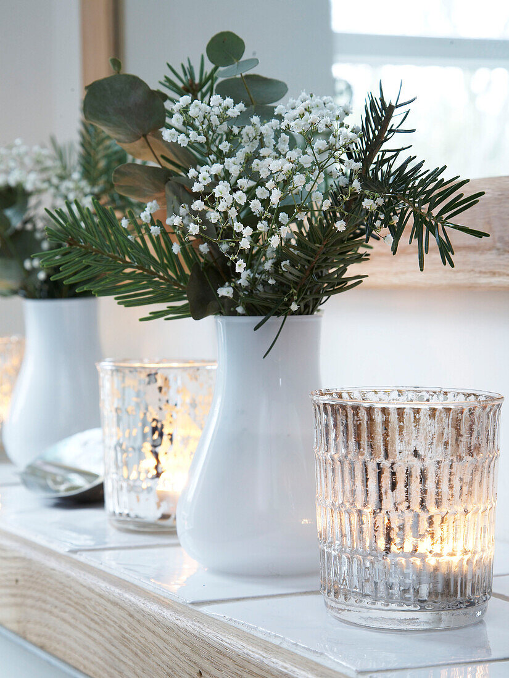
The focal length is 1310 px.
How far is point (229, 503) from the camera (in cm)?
57.1
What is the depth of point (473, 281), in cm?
62.0
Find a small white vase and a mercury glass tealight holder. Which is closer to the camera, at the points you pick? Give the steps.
Small white vase: at (256, 453), depth: about 57.3 cm
Mercury glass tealight holder: at (407, 503), depth: about 49.6 cm
Compare the depths: 49.6 < 57.3
Closer to the camera: mercury glass tealight holder
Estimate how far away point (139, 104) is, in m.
0.575
